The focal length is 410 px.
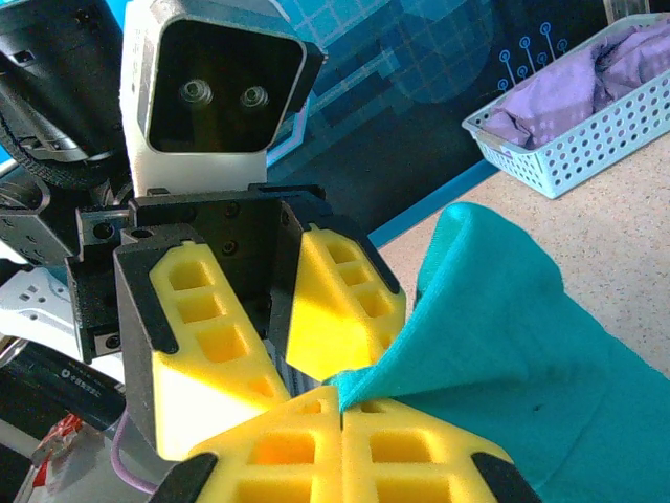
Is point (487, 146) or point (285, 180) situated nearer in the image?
point (487, 146)

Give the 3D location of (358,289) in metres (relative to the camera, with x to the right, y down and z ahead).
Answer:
(0.007, 0.011, 0.134)

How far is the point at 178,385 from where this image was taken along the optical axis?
0.307ft

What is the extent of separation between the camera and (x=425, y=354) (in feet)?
0.29

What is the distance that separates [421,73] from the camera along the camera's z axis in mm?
645

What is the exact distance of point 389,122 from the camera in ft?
2.20

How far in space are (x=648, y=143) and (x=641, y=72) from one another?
91 mm

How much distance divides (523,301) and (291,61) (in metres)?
0.10

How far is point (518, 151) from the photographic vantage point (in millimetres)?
516

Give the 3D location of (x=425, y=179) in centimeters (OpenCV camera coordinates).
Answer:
(15.9, -13.5, 73.0)

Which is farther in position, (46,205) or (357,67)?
(357,67)

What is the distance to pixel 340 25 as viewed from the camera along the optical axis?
594 mm

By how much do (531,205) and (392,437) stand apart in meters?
0.56

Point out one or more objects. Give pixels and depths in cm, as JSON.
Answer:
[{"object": "lavender cloth", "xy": [587, 94], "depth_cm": 52.7}]

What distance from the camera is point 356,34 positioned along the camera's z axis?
23.75 inches

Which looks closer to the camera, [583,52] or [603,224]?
[603,224]

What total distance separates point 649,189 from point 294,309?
0.50 meters

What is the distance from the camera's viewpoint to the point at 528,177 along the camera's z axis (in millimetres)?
564
